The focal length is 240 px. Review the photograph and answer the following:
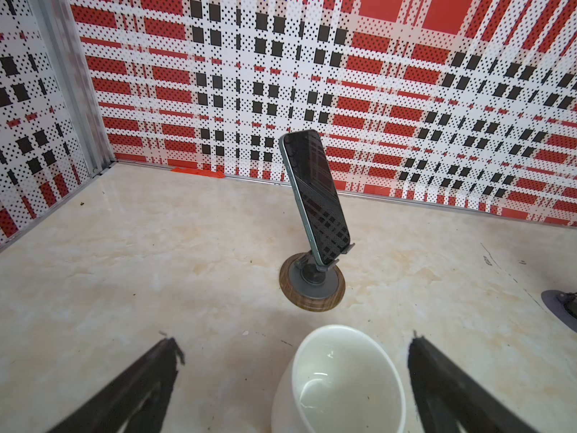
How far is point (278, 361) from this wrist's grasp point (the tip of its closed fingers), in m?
0.19

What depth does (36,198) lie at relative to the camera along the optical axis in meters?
0.43

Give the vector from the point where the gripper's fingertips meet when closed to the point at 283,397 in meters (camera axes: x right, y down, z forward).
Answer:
(-0.004, 0.073, 0.081)

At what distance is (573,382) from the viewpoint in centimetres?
28.6

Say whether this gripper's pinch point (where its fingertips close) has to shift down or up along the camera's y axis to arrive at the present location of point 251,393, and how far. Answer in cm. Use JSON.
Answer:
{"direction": "down", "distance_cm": 10.9}

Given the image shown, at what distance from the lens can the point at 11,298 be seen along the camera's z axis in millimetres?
272

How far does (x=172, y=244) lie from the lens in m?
0.36

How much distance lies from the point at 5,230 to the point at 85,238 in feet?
0.52

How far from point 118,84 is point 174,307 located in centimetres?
43.5

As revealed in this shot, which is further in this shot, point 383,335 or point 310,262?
point 310,262

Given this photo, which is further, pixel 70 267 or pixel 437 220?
pixel 437 220

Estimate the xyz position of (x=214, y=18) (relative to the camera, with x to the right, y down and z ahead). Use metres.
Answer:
(-0.127, -0.318, 0.415)

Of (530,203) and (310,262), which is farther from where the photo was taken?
(530,203)

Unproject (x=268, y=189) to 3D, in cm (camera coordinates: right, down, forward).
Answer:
(-4.1, -5.3, 51.8)

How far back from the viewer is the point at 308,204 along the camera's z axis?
0.27m

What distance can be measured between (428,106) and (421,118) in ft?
0.08

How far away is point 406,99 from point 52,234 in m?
0.64

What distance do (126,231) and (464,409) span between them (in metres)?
0.42

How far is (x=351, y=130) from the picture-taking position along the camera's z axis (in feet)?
1.75

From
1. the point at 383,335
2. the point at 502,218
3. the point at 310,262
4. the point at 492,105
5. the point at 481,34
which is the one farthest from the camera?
the point at 502,218

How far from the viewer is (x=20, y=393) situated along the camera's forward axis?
0.697 feet

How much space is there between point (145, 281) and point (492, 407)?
0.34m

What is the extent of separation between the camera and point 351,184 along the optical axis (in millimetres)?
613

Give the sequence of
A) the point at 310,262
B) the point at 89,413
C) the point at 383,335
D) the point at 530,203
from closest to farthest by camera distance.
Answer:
the point at 89,413 → the point at 383,335 → the point at 310,262 → the point at 530,203

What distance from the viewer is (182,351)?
25.5cm

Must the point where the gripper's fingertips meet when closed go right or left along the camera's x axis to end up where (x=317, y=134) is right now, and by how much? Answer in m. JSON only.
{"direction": "right", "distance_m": 0.035}

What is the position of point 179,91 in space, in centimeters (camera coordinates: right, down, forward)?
(-21.7, -23.3, 48.3)
